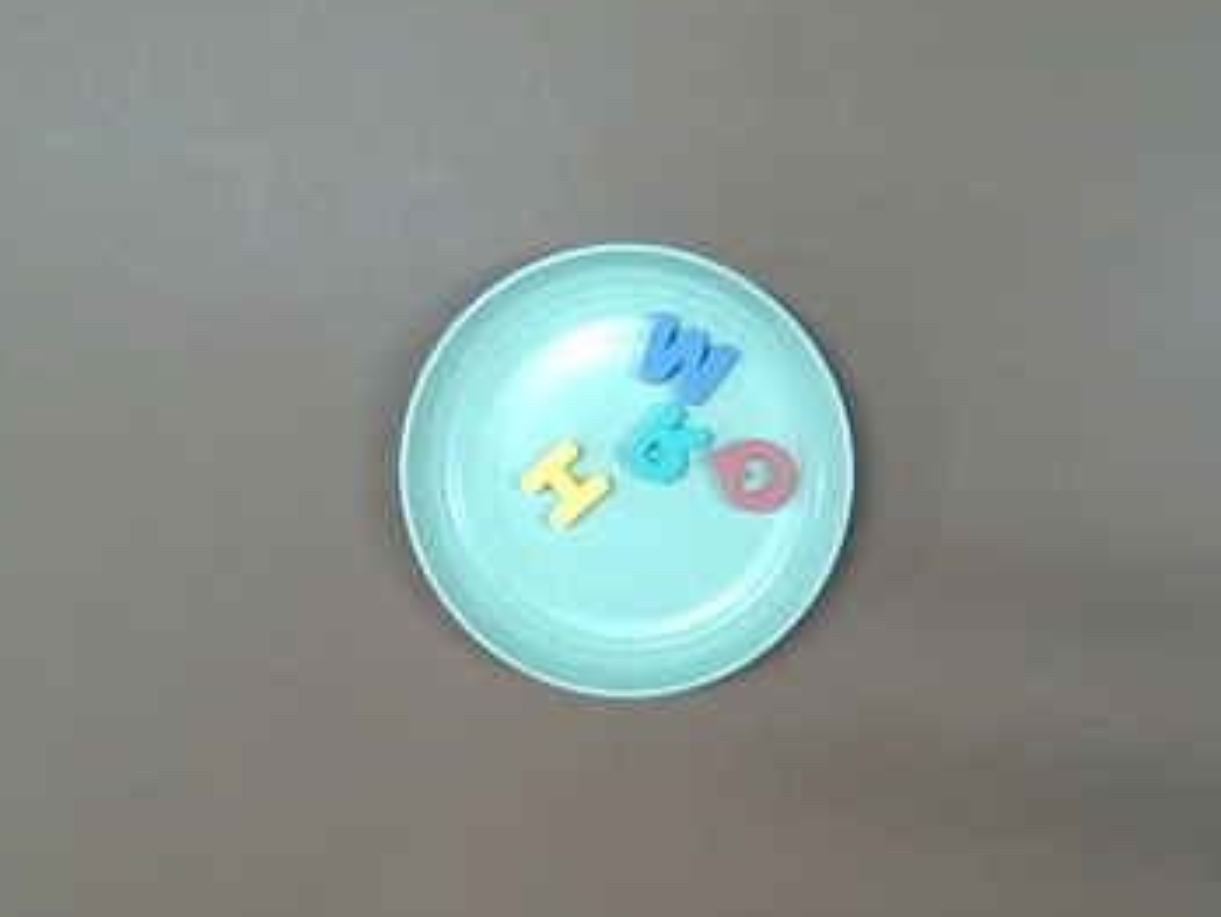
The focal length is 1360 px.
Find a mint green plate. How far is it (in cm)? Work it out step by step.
Pixel: (565, 614)
Edge pixels: (426, 370), (830, 572)
Size in the image = √((830 − 426)² + (572 − 370)²) = 452 px
True size ≈ 19.9 cm
Distance from the camera = focal length × true size / size in the image = 1360 × 19.9 / 452 = 59.9 cm
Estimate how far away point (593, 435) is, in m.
0.615
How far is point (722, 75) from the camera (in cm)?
58.9
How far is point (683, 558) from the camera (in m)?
0.621
